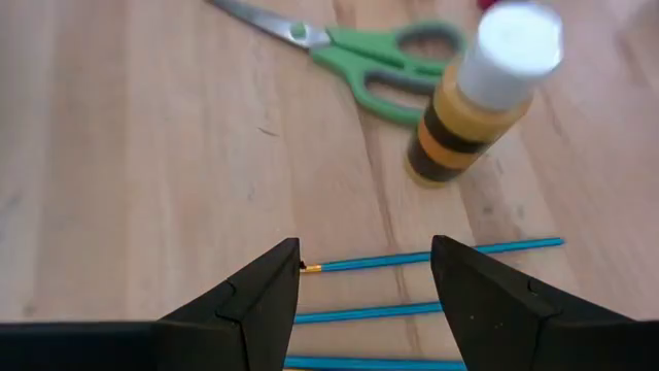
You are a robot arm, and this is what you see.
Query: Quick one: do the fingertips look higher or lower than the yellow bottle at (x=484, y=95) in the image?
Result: Lower.
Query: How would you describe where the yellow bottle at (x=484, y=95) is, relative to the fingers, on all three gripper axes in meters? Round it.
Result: 0.04 meters to the right, 0.05 meters up, 0.02 meters forward.
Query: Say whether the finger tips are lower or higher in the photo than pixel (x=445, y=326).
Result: Higher.
